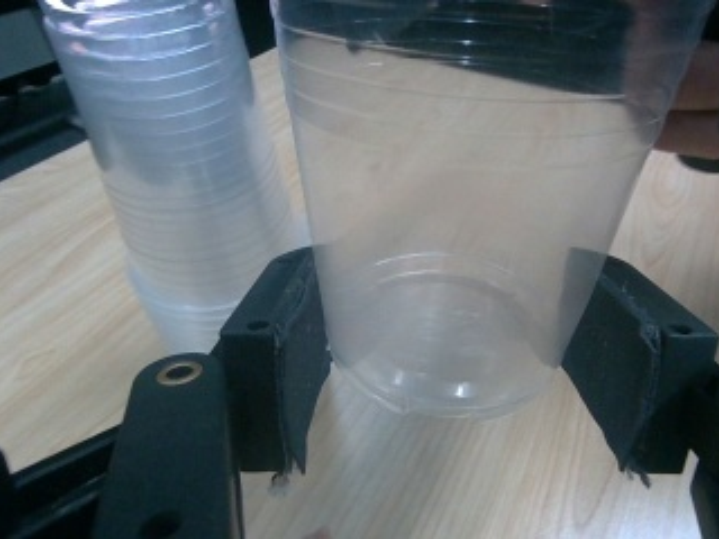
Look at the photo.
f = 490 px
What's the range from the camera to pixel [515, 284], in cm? 7.3 centimeters
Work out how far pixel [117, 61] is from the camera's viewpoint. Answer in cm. 13.4 centimeters
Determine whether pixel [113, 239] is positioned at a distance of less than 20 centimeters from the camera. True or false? False
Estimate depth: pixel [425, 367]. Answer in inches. 3.3 inches
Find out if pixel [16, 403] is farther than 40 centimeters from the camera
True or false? False
